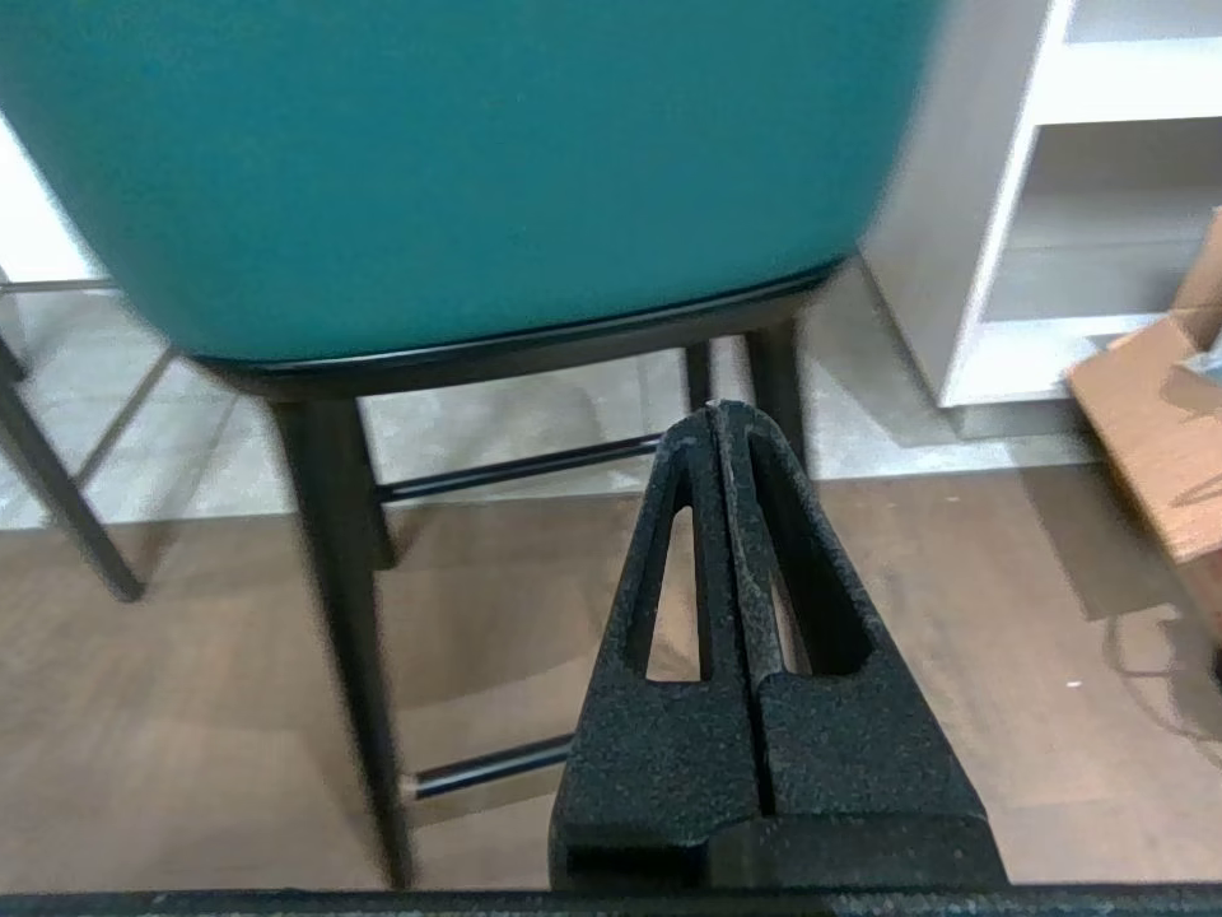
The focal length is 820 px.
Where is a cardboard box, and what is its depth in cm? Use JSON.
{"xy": [1183, 431], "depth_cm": 82.2}
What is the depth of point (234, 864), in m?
0.725
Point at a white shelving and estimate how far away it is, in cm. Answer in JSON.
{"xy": [1046, 278], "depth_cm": 117.7}
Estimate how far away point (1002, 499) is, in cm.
101.3
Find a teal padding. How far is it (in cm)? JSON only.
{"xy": [368, 176], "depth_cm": 28.2}
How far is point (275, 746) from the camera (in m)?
0.804
